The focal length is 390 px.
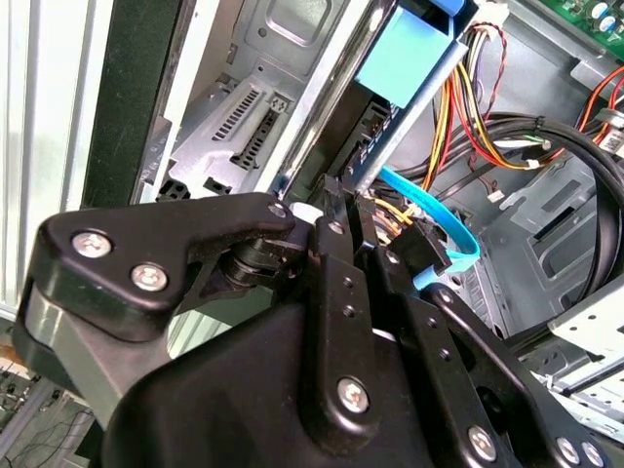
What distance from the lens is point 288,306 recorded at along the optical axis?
3.44 inches

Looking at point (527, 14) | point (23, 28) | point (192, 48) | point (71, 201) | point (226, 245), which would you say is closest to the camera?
point (226, 245)

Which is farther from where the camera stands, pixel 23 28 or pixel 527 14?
pixel 23 28

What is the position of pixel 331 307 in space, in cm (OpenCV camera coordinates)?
(0.5, 1.6, 8.2)

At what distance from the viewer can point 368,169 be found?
6.32 inches

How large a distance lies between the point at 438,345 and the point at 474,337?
0.024 m

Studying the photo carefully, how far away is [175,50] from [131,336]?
9.3cm

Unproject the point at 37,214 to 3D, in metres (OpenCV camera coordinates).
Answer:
(-0.292, -0.019, 0.408)

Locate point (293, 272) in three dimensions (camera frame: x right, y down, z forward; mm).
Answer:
(-5, 12, 117)

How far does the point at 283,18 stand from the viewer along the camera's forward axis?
0.855 ft

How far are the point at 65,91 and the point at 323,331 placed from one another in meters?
0.347

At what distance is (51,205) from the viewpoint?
0.398 meters

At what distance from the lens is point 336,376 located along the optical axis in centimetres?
6.6

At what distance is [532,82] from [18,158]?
1.465ft

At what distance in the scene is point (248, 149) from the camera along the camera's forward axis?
0.696 feet

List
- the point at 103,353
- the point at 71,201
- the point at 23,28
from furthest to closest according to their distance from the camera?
the point at 71,201 → the point at 23,28 → the point at 103,353

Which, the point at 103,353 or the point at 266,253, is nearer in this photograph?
the point at 103,353

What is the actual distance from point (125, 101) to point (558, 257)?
0.908 feet

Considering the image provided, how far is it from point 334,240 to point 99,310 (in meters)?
0.069

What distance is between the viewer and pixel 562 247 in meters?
0.278

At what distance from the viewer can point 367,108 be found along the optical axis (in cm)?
14.2

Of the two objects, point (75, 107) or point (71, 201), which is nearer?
point (75, 107)

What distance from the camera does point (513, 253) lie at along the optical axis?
283mm
